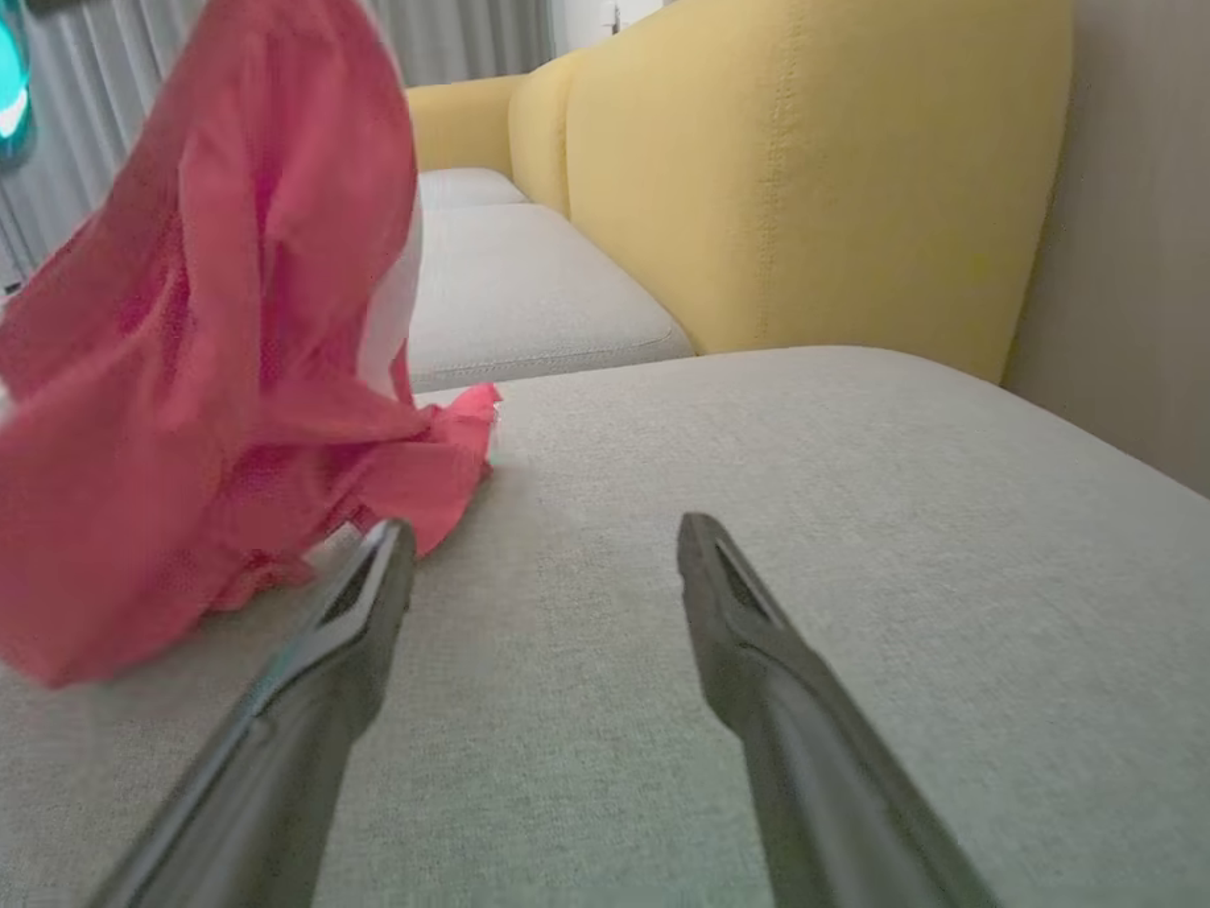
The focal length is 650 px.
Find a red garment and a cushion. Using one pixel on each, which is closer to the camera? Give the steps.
Red garment: at (198, 441), depth ≈ 20.8 cm
Cushion: at (532, 309), depth ≈ 72.5 cm
Depths: 20.8 < 72.5
Closer to the camera: red garment
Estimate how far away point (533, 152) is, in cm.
191.1
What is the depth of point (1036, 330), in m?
0.655
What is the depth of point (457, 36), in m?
3.145
